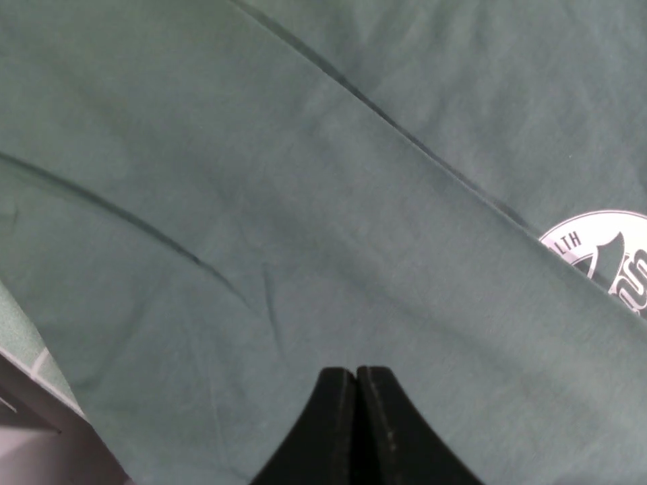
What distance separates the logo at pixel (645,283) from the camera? About 25.3cm
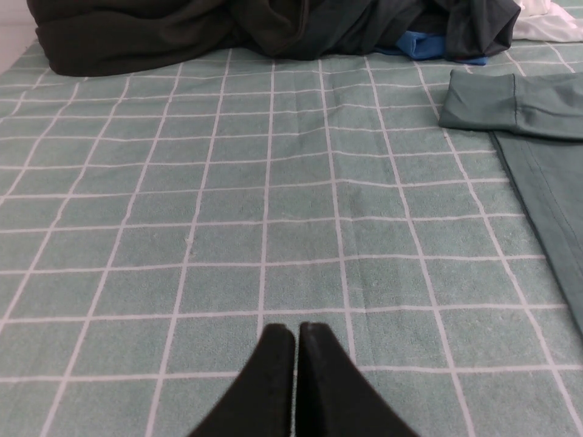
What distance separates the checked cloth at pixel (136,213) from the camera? About 37.8cm
